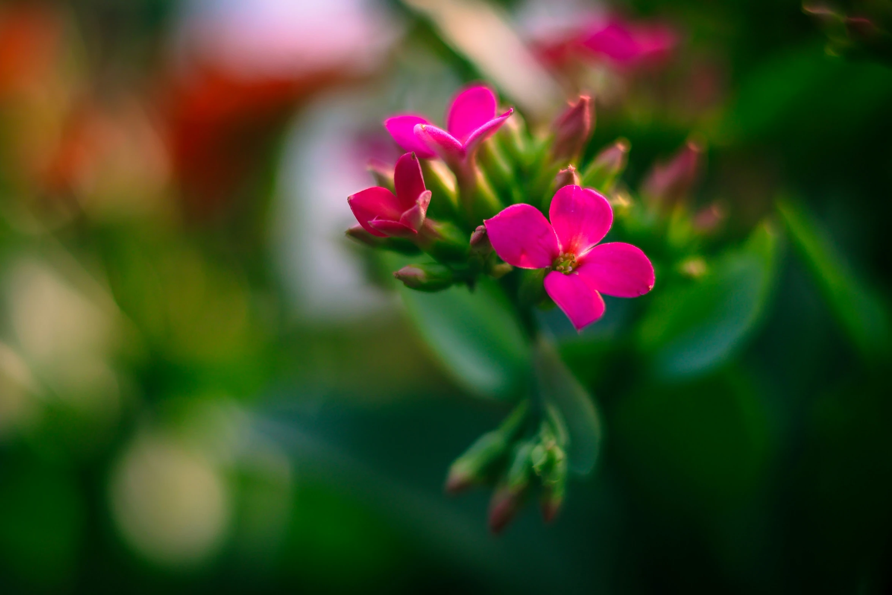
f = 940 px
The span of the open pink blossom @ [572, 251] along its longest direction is 1.3 centimetres.
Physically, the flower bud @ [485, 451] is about 1.1 centimetres in length.
